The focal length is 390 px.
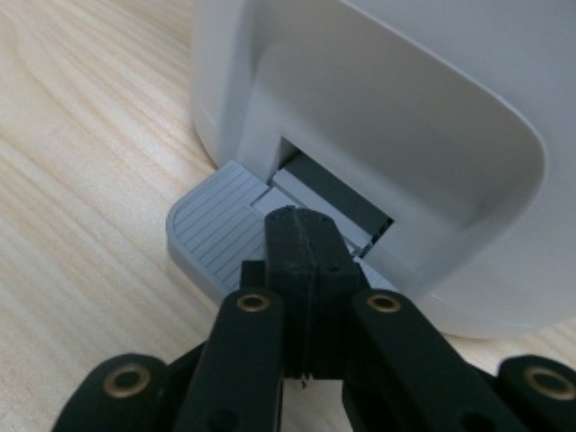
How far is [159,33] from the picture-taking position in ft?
0.601

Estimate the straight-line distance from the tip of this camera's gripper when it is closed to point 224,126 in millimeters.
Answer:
41

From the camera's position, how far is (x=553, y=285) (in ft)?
0.294

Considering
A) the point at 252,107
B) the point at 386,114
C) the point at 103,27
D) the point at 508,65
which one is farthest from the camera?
the point at 103,27

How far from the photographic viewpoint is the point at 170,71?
0.552 feet

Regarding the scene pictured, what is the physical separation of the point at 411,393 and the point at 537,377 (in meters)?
0.023

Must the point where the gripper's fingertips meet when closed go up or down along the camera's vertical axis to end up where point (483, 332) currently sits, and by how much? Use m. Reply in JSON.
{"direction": "down", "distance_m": 0.025}

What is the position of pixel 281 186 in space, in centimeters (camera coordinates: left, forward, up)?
(0.2, 11.6, 0.9)

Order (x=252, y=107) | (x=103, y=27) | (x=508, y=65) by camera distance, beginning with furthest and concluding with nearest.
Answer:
1. (x=103, y=27)
2. (x=252, y=107)
3. (x=508, y=65)

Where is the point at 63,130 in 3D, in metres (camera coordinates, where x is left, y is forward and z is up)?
(0.080, 0.134, 0.031)

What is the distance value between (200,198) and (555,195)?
0.280 feet

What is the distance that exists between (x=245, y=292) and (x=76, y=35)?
159 mm

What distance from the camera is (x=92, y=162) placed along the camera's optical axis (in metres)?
0.129

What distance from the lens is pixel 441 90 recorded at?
0.073m

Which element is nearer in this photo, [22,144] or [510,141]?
[510,141]

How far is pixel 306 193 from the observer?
111 mm

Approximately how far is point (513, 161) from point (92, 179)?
117 mm

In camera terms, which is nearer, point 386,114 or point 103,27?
point 386,114

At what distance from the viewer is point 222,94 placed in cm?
11.1

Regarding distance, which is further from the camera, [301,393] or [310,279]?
[301,393]

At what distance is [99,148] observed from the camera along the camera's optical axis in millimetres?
133

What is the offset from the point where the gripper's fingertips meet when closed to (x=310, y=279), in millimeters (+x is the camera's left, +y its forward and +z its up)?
(-4, -38, -4)

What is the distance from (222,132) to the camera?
120mm

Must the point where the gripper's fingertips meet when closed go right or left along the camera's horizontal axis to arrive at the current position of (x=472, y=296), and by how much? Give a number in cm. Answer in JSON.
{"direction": "right", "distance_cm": 4.5}

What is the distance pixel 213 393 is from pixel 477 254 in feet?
0.221

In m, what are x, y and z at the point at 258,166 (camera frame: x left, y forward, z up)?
(0.010, 0.126, 0.016)

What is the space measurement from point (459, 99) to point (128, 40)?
6.20 inches
